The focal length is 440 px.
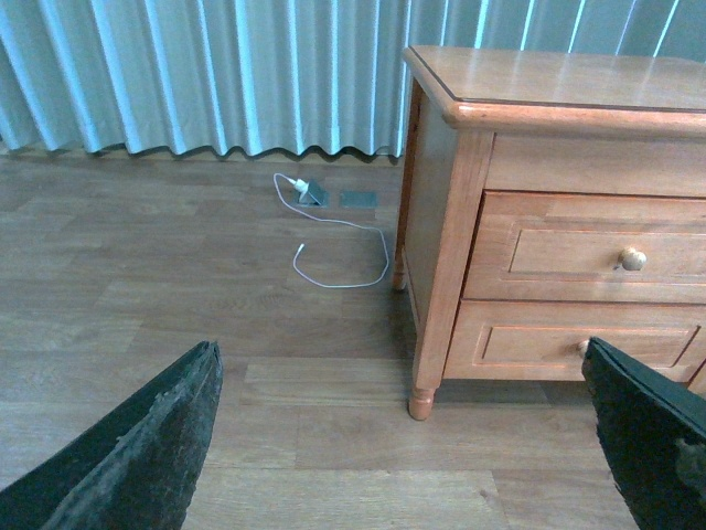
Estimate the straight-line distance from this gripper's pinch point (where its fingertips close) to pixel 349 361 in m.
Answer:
0.742

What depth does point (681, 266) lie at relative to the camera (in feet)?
1.745

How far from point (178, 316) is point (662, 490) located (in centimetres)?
94.1

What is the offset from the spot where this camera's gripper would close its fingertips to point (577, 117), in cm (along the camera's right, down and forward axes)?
(20.3, -16.6, 31.0)

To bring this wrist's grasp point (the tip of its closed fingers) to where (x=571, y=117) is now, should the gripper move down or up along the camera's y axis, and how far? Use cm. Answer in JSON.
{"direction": "up", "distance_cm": 16.6}

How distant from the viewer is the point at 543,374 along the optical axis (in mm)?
641

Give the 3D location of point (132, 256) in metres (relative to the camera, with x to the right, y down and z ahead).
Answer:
(-0.546, -0.037, 1.088)

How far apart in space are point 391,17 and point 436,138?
108.1 centimetres

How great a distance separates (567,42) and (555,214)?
49.92 inches

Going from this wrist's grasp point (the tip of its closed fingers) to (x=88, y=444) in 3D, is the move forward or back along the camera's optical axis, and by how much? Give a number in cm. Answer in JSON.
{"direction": "back", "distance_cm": 3.5}

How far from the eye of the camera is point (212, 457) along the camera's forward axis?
654mm

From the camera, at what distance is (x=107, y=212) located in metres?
1.275

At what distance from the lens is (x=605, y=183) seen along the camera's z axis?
1.528 feet

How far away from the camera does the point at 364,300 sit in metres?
0.981

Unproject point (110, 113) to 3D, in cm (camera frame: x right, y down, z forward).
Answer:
(-86.6, -56.7, 156.2)

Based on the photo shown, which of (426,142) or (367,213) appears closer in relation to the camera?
(426,142)

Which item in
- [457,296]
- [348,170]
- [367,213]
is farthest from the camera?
[348,170]

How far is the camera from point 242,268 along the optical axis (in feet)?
3.494

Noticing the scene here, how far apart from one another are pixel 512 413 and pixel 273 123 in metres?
1.287

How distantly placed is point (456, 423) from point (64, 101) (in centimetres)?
167.0

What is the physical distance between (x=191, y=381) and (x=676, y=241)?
594 millimetres

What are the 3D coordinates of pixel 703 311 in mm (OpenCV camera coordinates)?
(460, 53, 572)

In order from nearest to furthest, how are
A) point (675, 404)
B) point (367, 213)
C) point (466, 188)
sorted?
point (675, 404)
point (466, 188)
point (367, 213)

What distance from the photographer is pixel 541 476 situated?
2.113 feet

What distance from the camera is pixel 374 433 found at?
0.698 meters

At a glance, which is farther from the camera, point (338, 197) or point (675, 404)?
point (338, 197)

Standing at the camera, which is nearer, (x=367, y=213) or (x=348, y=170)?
(x=367, y=213)
